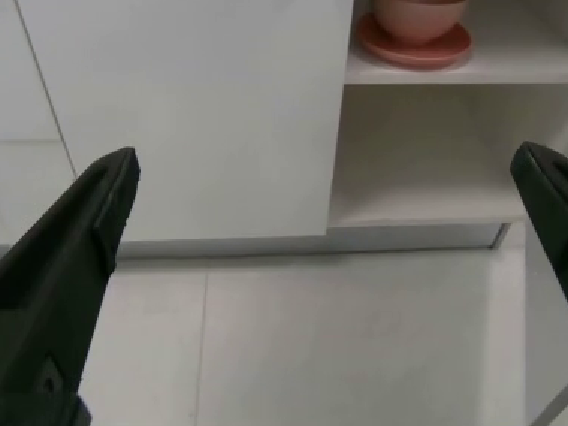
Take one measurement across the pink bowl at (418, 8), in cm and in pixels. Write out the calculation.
Physical size ≈ 12.8 cm
Endpoints: (372, 8), (465, 8)
Apparent size = 465 − 372 = 93 px
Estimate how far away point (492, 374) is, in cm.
79.9
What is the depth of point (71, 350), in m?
0.09
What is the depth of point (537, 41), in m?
0.77
